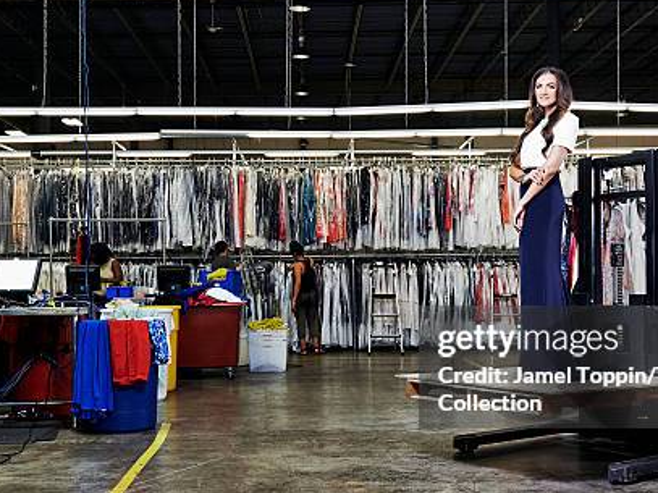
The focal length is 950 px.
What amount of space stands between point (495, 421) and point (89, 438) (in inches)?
133

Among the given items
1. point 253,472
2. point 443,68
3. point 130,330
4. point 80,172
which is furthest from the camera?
point 443,68

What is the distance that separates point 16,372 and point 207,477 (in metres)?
3.31

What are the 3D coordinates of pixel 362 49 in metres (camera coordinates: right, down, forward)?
(0.74, -4.29, 20.78)

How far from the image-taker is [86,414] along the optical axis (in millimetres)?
7386

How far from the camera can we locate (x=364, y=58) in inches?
859

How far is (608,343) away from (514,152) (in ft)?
4.75

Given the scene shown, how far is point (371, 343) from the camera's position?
547 inches

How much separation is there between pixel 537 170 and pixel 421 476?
83.7 inches

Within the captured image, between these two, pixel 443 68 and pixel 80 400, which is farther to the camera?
pixel 443 68

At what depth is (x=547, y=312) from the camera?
6.30 m

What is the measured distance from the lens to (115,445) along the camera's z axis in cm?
696

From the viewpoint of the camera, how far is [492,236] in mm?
13438

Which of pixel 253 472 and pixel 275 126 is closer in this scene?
pixel 253 472

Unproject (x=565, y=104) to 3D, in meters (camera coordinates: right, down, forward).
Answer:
(1.56, -0.94, 6.31)

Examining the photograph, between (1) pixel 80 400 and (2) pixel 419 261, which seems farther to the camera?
(2) pixel 419 261

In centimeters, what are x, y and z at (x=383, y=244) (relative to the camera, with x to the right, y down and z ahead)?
(78, -2, 1350)

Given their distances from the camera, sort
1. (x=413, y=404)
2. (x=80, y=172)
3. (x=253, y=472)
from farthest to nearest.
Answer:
(x=80, y=172) → (x=413, y=404) → (x=253, y=472)

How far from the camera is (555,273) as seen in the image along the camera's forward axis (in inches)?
247

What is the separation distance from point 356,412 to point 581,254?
2.49m

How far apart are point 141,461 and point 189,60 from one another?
16.2 m

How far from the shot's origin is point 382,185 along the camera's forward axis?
13.4 meters

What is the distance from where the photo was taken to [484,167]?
13.4 meters
